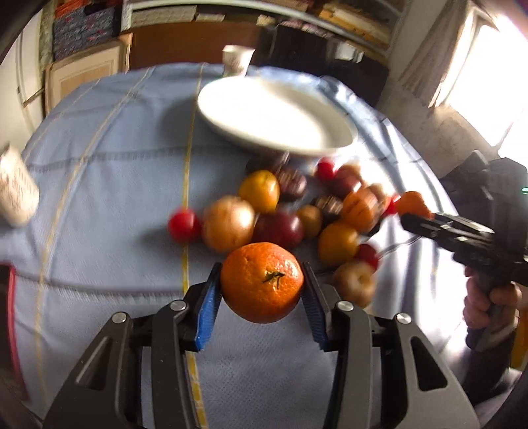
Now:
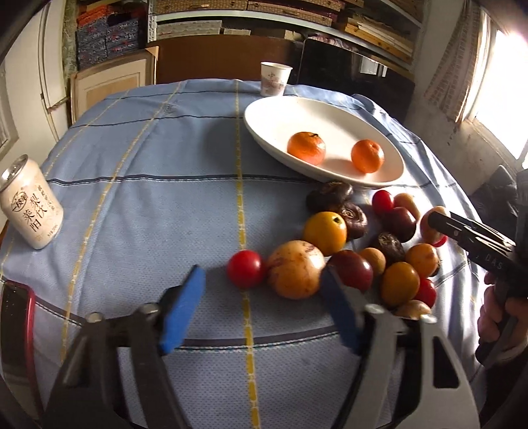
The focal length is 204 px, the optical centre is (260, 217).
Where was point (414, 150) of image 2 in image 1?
[376, 127]
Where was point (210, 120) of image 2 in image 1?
[171, 103]
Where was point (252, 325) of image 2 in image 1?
[189, 275]
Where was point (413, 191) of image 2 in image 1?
[364, 163]
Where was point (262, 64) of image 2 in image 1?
[225, 49]
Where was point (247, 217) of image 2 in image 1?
[191, 184]
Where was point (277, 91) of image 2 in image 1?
[238, 74]
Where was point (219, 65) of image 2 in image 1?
[190, 50]
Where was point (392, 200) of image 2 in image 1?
[335, 167]
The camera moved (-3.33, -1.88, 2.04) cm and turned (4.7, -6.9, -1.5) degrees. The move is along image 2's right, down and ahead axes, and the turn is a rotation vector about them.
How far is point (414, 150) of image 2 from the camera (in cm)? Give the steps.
Same point in image 1: (376, 127)
Lens distortion: too large to triangulate
Depth ≈ 38.2 cm
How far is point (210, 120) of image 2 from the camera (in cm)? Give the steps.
Same point in image 1: (171, 103)
Lens distortion: too large to triangulate
Depth ≈ 30.2 cm
